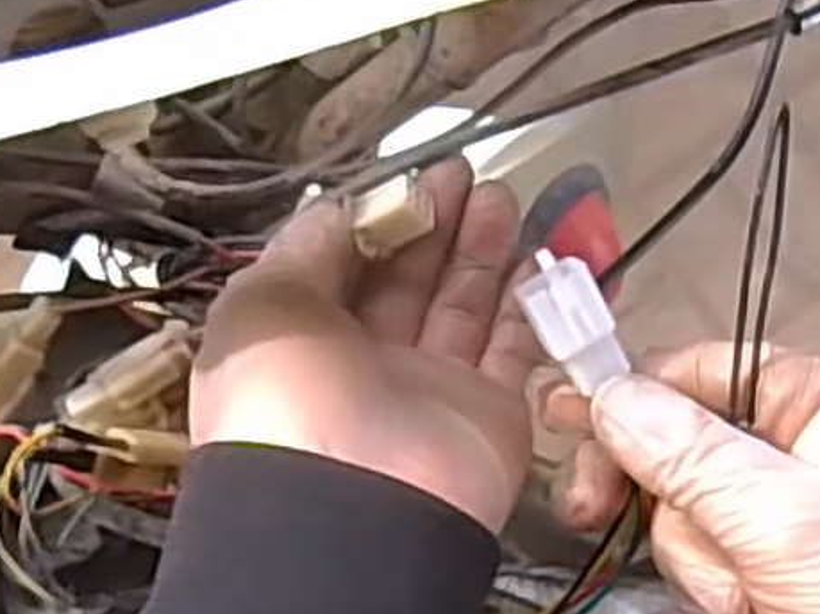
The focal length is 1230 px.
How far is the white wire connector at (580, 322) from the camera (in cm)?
28.7
